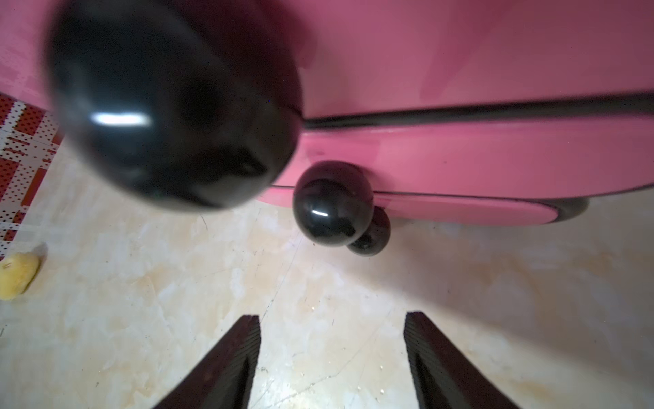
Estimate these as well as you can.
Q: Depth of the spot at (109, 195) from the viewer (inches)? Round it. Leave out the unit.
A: 13
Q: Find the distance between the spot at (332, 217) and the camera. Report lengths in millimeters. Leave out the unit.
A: 85
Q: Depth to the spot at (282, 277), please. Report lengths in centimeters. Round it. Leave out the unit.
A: 20
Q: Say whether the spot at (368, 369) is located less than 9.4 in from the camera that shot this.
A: Yes
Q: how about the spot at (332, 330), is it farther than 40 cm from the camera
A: No
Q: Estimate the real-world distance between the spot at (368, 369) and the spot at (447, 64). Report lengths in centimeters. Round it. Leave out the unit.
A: 17
